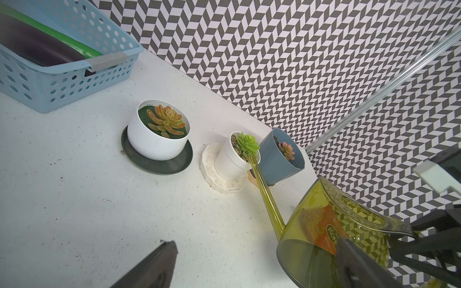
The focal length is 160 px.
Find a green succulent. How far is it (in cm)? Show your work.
Location: (247, 143)
Edge pixels: (242, 132), (252, 154)
Apparent size = √((252 − 242)² + (154 − 132)²) = 24 px
Real size ≈ 5.7 cm
Depth = focal length × real size ÷ apparent size = 160 × 5.7 ÷ 24 = 38.0 cm
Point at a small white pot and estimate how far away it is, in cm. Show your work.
Location: (231, 166)
Edge pixels: (224, 142), (236, 177)
Apparent size = √((236 − 224)² + (177 − 142)²) = 37 px
Real size ≈ 8.7 cm
Depth = focal length × real size ÷ apparent size = 160 × 8.7 ÷ 37 = 37.6 cm
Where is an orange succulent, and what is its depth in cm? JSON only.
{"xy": [168, 121], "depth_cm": 29.4}
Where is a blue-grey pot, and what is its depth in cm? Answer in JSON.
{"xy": [277, 169], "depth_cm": 44.9}
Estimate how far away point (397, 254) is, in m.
0.221
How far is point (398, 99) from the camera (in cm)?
75.6
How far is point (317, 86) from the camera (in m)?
0.747
